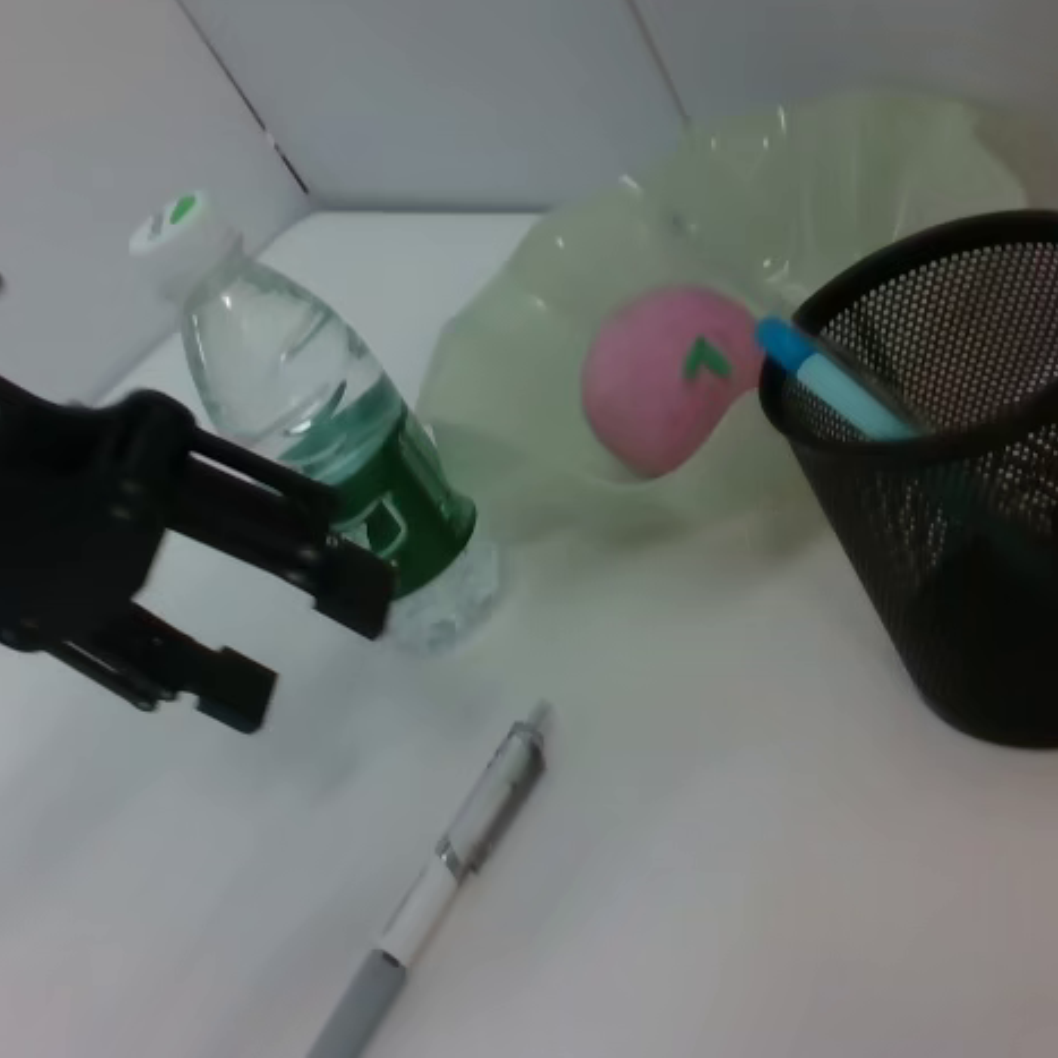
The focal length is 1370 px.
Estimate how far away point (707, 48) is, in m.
0.553
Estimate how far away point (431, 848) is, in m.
0.427
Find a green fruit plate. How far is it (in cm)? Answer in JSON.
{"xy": [837, 175], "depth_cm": 51.6}
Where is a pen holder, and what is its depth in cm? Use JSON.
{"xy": [984, 517], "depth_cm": 29.8}
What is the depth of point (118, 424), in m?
0.335
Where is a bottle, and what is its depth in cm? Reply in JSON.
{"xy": [334, 456], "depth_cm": 45.0}
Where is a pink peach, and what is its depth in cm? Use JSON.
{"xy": [667, 379], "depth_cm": 45.9}
